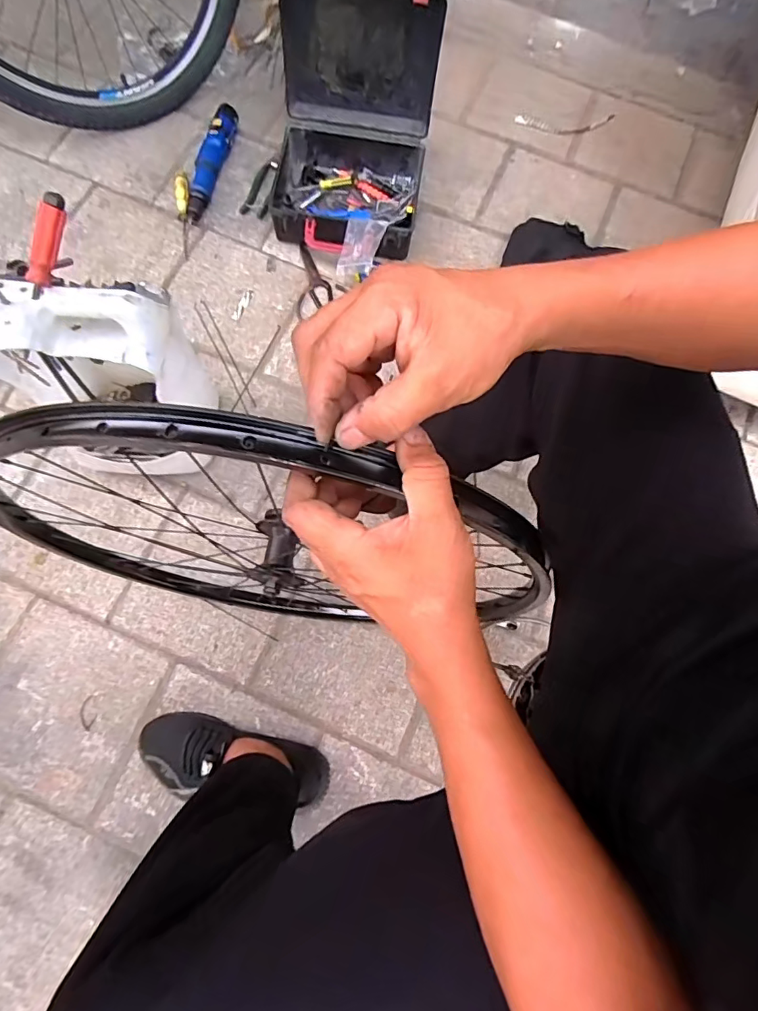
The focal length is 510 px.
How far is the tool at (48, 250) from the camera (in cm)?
55.4
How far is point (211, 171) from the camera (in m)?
1.032
